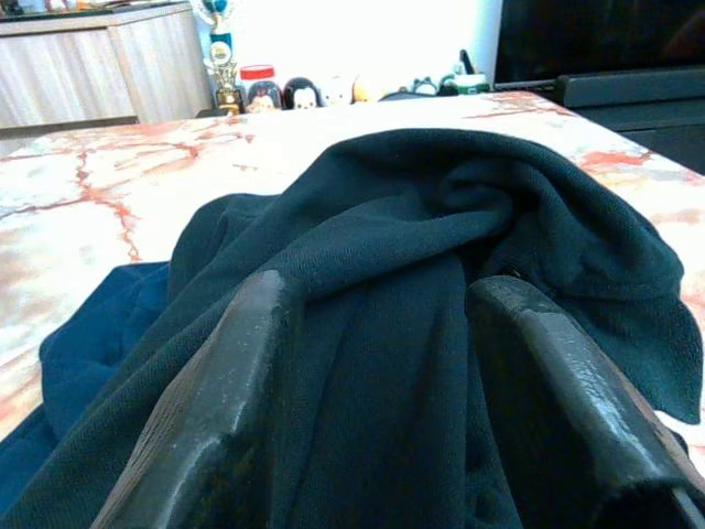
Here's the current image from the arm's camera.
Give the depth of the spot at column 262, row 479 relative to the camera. Around 6 centimetres.
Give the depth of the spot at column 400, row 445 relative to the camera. Around 11 centimetres.
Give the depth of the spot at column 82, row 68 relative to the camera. Around 78 centimetres.
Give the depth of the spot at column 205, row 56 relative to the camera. Around 121 centimetres.
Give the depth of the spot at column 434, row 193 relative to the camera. Around 17 centimetres.
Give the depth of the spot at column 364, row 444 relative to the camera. Around 12 centimetres.
